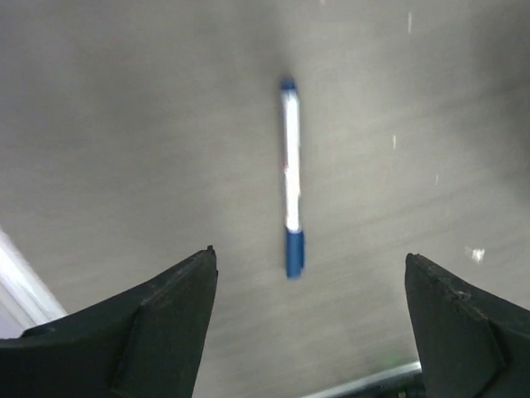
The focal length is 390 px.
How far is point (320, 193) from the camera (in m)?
0.282
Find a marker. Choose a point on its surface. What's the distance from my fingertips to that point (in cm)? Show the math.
Where the fingertips would meet: pixel (309, 259), depth ≈ 14.9 cm
Marker: pixel (291, 106), depth ≈ 24.5 cm
Forward = object depth - fingertip depth = 24.5 - 14.9 = 9.6 cm
Right of the fingertips ≈ -1.3 cm
Down from the fingertips ≈ -8.5 cm
Distance = √(forward² + right² + down²) = √(9.6² + (-1.3)² + (-8.5)²) = 12.9 cm
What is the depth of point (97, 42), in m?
0.221
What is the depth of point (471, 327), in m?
0.085
